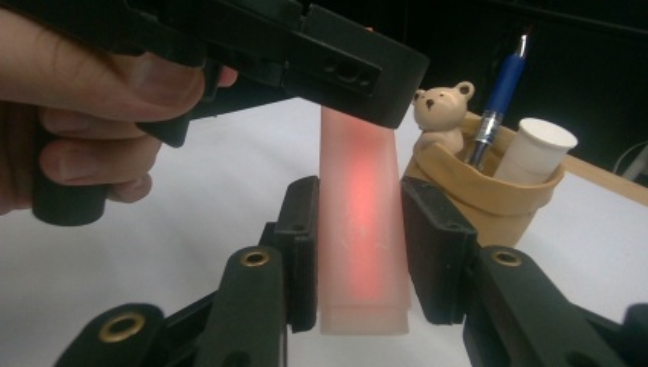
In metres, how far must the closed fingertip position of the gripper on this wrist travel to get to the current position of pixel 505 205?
0.095

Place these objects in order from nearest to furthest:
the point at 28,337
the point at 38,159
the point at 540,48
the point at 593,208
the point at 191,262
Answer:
the point at 38,159, the point at 28,337, the point at 191,262, the point at 593,208, the point at 540,48

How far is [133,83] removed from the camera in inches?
3.50

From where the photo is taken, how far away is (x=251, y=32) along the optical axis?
71 millimetres

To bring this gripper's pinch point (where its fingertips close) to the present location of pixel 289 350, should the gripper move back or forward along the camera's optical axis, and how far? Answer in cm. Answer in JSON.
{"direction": "forward", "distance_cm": 4.6}

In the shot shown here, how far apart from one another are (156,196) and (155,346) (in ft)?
0.664

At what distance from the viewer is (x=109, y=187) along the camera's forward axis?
14.3 cm

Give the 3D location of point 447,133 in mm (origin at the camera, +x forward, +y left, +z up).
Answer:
(178, -66, 27)

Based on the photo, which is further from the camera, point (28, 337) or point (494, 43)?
point (494, 43)

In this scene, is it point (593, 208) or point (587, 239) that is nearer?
point (587, 239)

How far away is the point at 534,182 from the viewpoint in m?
0.172

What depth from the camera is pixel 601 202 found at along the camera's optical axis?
0.304 metres

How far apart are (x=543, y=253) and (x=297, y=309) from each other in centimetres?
23.5

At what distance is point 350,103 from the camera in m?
0.095

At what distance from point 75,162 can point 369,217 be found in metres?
0.106

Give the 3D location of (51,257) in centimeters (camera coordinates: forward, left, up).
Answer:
(18.1, 15.0, -4.1)

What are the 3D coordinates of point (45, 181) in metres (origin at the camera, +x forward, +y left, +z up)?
(0.126, 0.107, 0.001)

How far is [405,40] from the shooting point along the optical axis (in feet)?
4.338

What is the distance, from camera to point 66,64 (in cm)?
8.3

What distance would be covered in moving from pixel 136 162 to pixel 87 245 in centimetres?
9.6

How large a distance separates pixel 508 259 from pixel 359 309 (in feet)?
0.108

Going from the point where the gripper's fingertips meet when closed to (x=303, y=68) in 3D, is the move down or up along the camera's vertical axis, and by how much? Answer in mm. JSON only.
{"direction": "up", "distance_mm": 37}

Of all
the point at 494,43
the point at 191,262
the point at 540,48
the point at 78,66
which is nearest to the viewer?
the point at 78,66

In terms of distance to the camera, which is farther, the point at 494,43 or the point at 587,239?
the point at 494,43

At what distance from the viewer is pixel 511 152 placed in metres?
0.172

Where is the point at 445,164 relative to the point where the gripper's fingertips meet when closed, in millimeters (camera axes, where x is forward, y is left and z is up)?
(64, -56, 17)

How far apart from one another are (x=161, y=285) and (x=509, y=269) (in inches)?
6.75
